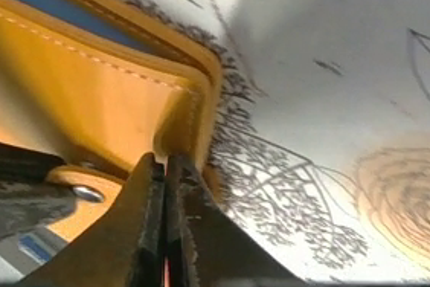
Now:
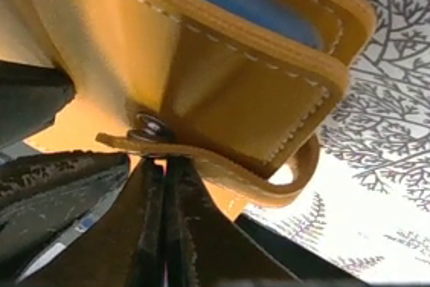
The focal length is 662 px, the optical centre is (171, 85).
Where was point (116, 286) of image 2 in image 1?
on the gripper
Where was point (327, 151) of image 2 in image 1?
hidden
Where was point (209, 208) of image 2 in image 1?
on the gripper
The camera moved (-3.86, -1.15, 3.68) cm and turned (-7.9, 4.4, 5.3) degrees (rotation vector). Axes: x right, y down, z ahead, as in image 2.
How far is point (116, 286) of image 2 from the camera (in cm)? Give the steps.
Same point in image 1: it moves with the camera, so can't triangulate
Depth ~ 7.7 cm
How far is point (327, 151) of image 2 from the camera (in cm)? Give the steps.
Same point in image 1: hidden, so can't triangulate
Depth ~ 14.2 cm
